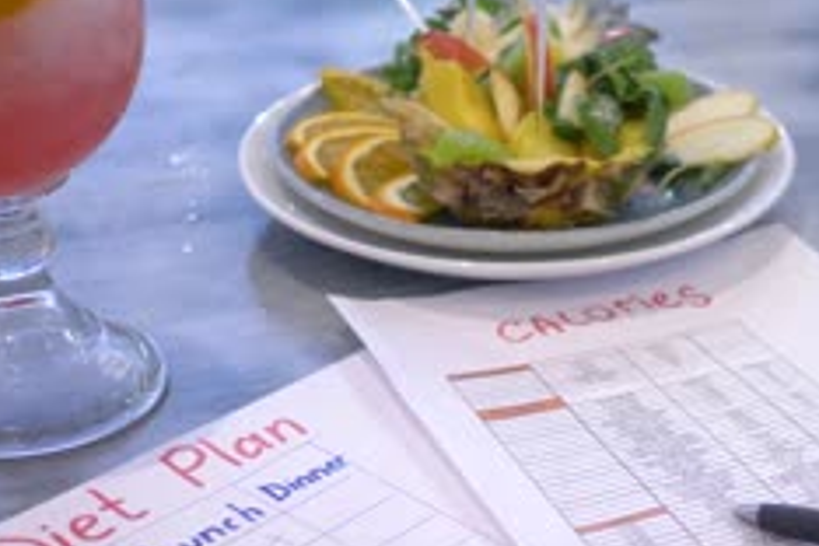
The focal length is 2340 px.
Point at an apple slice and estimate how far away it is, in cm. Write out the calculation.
Location: (722, 141)
Edges: (666, 152), (778, 131)
Apparent span = √((778 − 666)² + (152 − 131)²) = 114 px
Actual span ≈ 5.6 cm
Distance = focal length × actual span ÷ apparent span = 2340 × 5.6 ÷ 114 = 114.9 cm
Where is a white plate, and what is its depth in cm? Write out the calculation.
Location: (512, 260)
Edges: (253, 197), (764, 211)
Apparent span = √((764 − 253)² + (211 − 197)²) = 511 px
Actual span ≈ 24.7 cm
Distance = focal length × actual span ÷ apparent span = 2340 × 24.7 ÷ 511 = 113.1 cm
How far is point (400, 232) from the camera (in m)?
1.08
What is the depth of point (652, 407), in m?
1.00
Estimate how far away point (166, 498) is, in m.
0.94
